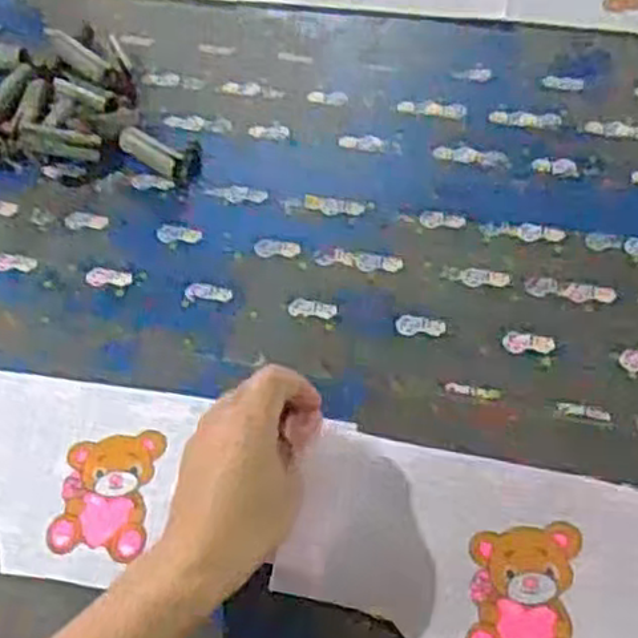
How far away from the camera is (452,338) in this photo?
62.9 cm

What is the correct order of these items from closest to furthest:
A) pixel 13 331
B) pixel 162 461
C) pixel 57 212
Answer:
pixel 162 461, pixel 13 331, pixel 57 212

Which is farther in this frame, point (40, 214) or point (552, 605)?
point (40, 214)

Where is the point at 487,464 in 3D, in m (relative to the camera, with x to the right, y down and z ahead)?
(0.101, 0.087, 0.547)

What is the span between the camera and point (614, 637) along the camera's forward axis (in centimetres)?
49.7

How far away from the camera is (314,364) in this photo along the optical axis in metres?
0.614

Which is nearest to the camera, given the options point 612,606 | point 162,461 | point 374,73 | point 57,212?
point 612,606

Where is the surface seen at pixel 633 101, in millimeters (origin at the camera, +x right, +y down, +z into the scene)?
(257, -178, 758)

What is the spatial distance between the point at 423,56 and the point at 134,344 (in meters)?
0.372

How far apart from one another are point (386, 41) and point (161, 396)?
408 millimetres

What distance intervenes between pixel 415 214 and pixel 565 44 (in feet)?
0.776

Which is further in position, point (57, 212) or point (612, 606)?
point (57, 212)

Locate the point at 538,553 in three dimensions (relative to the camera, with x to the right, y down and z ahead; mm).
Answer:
(126, 134, 522)

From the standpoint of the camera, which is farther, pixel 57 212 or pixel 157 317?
pixel 57 212

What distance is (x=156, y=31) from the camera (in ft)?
2.785

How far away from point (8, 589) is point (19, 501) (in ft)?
0.183

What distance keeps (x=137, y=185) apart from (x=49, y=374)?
0.182m

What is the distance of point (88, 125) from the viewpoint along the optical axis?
0.751 m

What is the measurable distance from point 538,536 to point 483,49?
1.488 ft

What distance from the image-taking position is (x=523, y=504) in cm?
53.5

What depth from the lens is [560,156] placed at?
0.724 m

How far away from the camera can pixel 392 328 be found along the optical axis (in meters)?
0.633

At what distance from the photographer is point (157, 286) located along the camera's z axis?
664 millimetres
